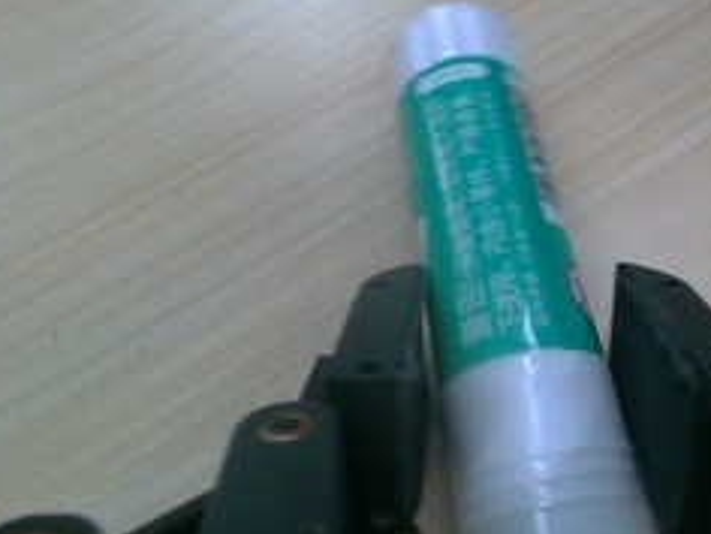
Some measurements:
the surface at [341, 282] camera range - 13.1 centimeters
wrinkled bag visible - no
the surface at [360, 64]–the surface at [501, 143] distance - 6.9 centimeters
